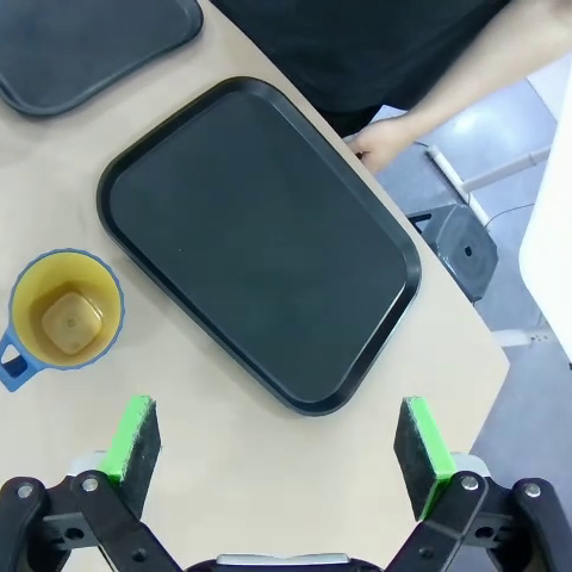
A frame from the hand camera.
For my lab report, what is the width of the tray located at (234, 205) in cm?

34.5

I want the one farther from the camera, the tray located at (234, 205) or the mug located at (67, 300).

tray

How far would I have to move to get from the tray located at (234, 205) to the mug located at (67, 300) in a straight line in cm?

19.5

